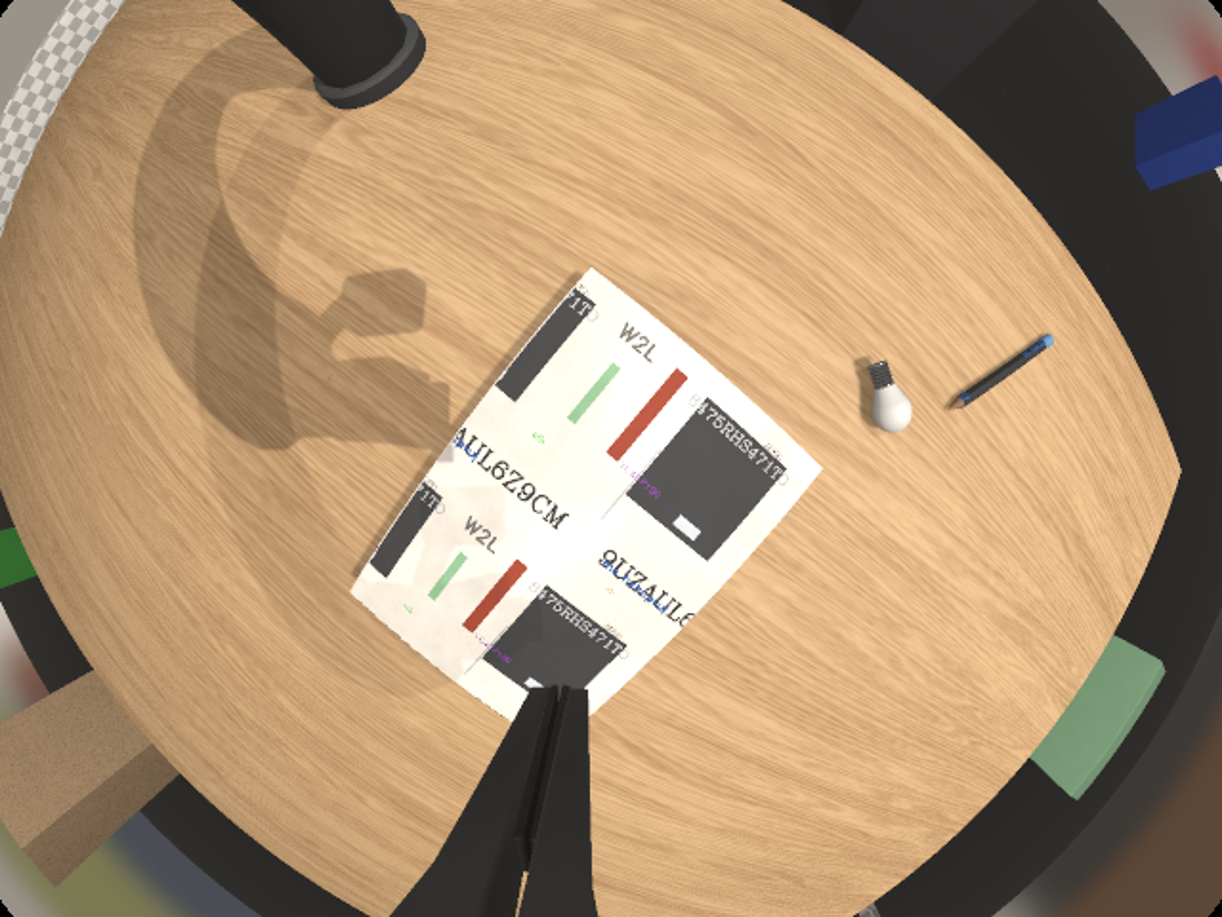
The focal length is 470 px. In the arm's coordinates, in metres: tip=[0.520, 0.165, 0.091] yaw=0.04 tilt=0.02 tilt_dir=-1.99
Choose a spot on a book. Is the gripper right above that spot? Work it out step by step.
Book: at (583, 509)
Going straight down, the gripper lands at: (602, 507)
Error right in the image: about -0.010 m
Error up in the image: about -0.001 m
Image right, in the arm's axes = (cos(yaw), sin(yaw)) = (cos(0.04), sin(0.04)) = (0.999, 0.040)
Image up, in the arm's axes = (-sin(yaw), cos(yaw)) = (-0.040, 0.999)
Move = error right * image right + error up * image up = -0.010 * (0.999, 0.040) + (-0.001) * (-0.040, 0.999) = (-0.010, -0.001) m
Goal = tip + move = (0.520, 0.165) + (-0.010, -0.001) = (0.510, 0.164) m
Length of the move = sqrt((-0.010)^2 + (-0.001)^2) = 0.010 m
Lined up (within 0.02 m)? 0.010 < 0.02, so yes
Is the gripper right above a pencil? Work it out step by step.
Pencil: at (1001, 373)
Going straight down, the gripper lands at: (602, 507)
Error right in the image: about 0.274 m
Error up in the image: about 0.084 m
Image right, in the arm's axes = (cos(yaw), sin(yaw)) = (cos(0.04), sin(0.04)) = (0.999, 0.040)
Image up, in the arm's axes = (-sin(yaw), cos(yaw)) = (-0.040, 0.999)
Move = error right * image right + error up * image up = 0.274 * (0.999, 0.040) + 0.084 * (-0.040, 0.999) = (0.270, 0.095) m
Goal = tip + move = (0.520, 0.165) + (0.270, 0.095) = (0.790, 0.260) m
Length of the move = sqrt(0.270^2 + 0.095^2) = 0.286 m
Lined up (within 0.02 m)? 0.286 >= 0.02, so no
